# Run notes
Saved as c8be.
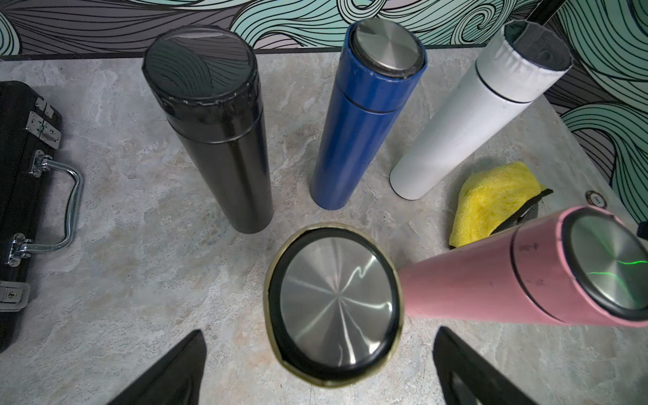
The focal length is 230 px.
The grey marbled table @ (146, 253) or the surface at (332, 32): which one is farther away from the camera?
the surface at (332, 32)

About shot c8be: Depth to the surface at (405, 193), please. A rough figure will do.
370 millimeters

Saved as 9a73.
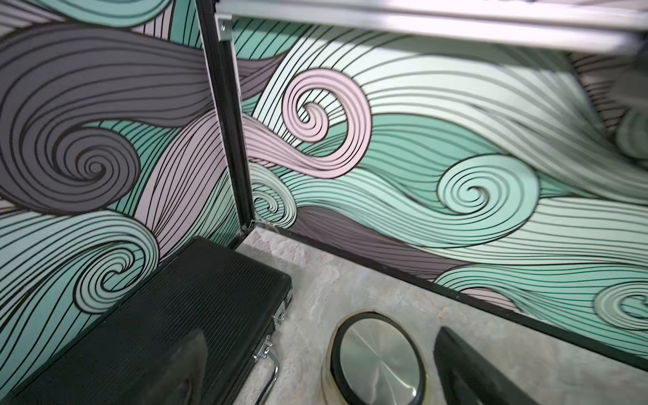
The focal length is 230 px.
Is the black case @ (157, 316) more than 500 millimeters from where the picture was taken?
no

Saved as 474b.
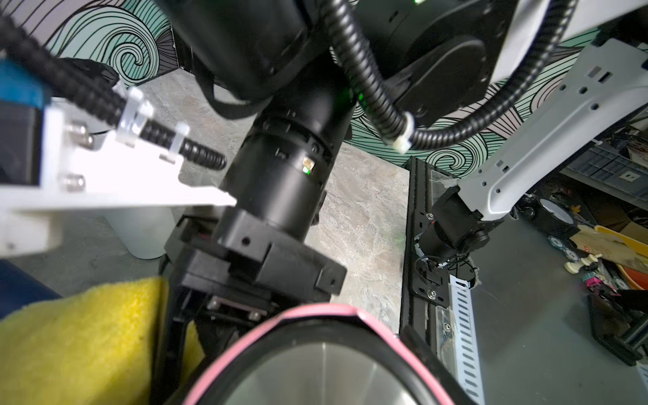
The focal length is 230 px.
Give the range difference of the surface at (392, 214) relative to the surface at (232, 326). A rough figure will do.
405 millimeters

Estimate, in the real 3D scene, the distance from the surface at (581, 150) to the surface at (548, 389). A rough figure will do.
358 millimeters

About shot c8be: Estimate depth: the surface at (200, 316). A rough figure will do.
279 millimeters

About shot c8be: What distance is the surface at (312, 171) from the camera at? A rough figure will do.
375 millimeters

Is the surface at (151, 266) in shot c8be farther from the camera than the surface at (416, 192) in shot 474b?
no

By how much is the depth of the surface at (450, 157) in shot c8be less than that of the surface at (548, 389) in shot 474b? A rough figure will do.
75 millimeters

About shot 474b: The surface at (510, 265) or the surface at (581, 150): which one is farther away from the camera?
the surface at (510, 265)

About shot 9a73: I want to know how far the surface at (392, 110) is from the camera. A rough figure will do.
342 millimeters

